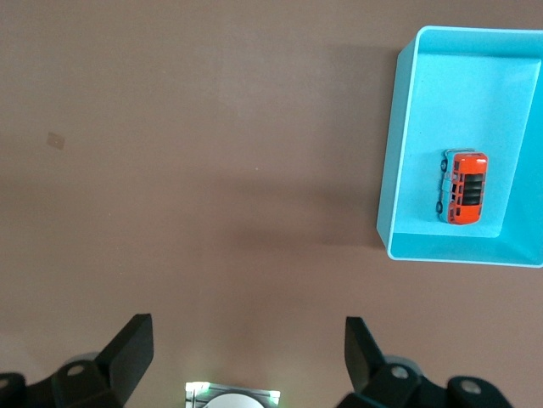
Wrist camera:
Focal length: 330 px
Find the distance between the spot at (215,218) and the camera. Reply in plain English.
592 mm.

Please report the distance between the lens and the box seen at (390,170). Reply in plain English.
The box seen at (390,170) sits about 509 mm away.

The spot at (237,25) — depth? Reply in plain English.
Somewhere near 513 mm.

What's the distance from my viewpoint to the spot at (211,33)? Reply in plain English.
Maybe 517 mm.

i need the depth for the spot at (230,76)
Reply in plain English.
It's about 532 mm away.

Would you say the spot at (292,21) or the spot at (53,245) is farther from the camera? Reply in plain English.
It's the spot at (53,245).

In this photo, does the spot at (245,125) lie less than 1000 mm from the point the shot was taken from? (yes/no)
Yes

